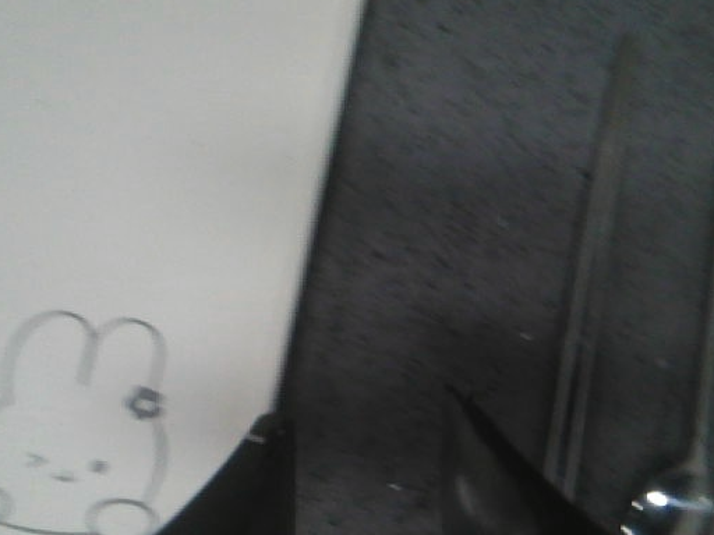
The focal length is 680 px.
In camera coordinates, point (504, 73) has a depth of 26.1 centimeters.
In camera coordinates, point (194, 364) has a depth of 23.1 centimeters.
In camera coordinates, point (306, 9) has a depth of 25.1 centimeters.
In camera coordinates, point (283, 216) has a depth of 24.0 centimeters.
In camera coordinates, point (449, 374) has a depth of 24.3 centimeters.
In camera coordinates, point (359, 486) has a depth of 23.4 centimeters.
